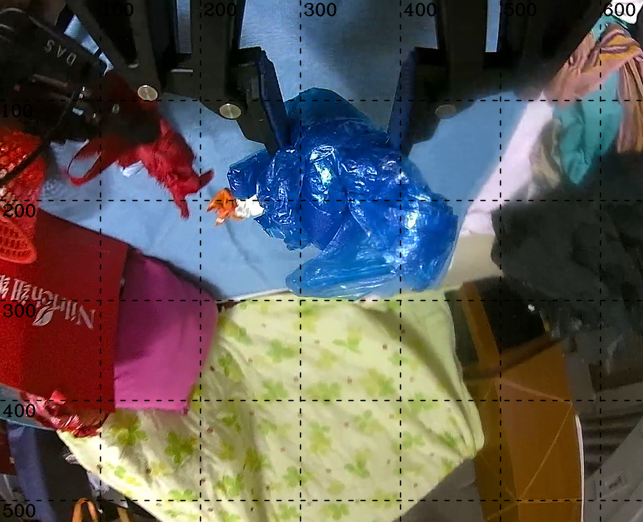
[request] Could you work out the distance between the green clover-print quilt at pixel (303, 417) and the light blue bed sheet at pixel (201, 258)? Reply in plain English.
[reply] Straight-line distance, the green clover-print quilt at pixel (303, 417) to the light blue bed sheet at pixel (201, 258): 721 mm.
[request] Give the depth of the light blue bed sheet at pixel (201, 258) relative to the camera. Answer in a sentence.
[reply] In this image, the depth of the light blue bed sheet at pixel (201, 258) is roughly 580 mm.
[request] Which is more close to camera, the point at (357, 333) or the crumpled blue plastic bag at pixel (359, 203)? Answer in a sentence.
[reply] Checking the point at (357, 333) against the crumpled blue plastic bag at pixel (359, 203), the one with less depth is the crumpled blue plastic bag at pixel (359, 203).
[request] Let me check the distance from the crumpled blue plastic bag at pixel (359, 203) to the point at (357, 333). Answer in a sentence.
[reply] The straight-line distance between the crumpled blue plastic bag at pixel (359, 203) and the point at (357, 333) is 887 mm.
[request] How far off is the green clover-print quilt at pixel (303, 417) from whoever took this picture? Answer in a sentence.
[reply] The z-distance from the camera to the green clover-print quilt at pixel (303, 417) is 953 mm.
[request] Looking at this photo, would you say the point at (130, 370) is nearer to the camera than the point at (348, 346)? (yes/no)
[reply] yes
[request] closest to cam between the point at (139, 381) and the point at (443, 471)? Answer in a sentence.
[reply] Looking at the point at (139, 381) and the point at (443, 471), what sits nearer the lens is the point at (139, 381).
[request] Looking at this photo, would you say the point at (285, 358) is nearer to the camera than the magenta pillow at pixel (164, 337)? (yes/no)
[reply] no
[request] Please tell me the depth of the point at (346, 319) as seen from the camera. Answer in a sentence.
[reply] The picture puts the point at (346, 319) at a depth of 939 mm.
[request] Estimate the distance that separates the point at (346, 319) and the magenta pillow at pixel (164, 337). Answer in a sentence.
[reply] The straight-line distance between the point at (346, 319) and the magenta pillow at pixel (164, 337) is 590 mm.
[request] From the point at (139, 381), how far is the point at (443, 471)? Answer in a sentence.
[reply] A straight line from the point at (139, 381) to the point at (443, 471) would be 1135 mm long.
